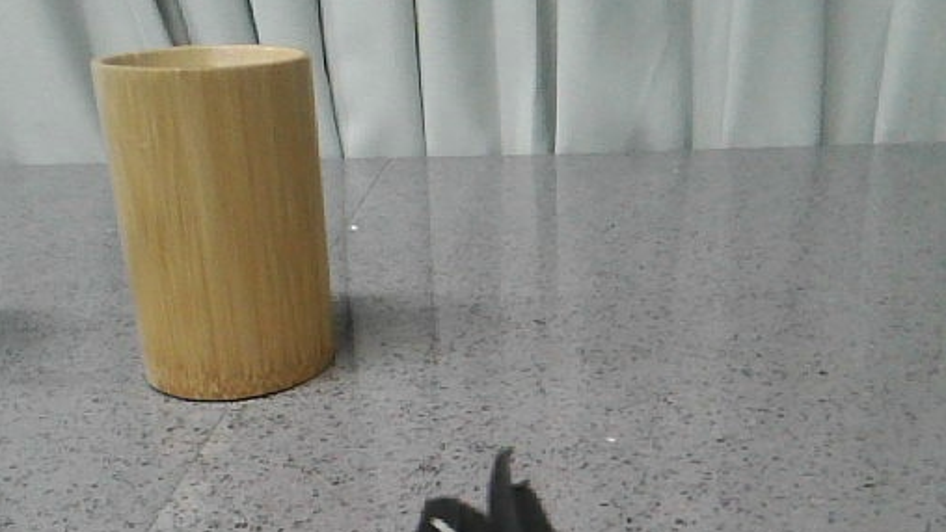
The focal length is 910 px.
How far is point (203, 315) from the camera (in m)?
0.354
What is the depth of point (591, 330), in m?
0.423
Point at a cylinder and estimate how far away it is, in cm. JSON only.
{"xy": [207, 125], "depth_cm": 32.7}
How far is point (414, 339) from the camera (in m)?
0.420
